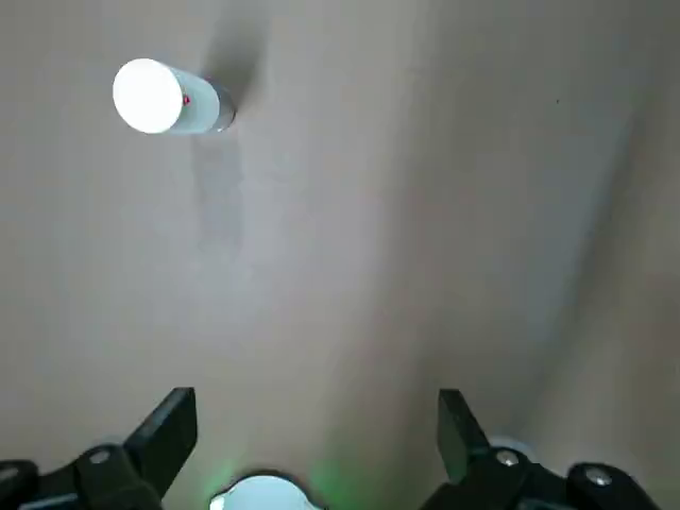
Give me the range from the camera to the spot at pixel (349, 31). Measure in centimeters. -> 49.6 centimeters.
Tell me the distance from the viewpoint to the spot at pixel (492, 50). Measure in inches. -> 19.7 inches.
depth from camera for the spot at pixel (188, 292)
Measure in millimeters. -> 591 millimeters.
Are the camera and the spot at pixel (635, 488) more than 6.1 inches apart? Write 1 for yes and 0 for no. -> 0
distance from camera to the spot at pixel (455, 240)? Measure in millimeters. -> 570 millimeters.
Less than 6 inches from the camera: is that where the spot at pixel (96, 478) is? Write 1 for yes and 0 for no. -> 1
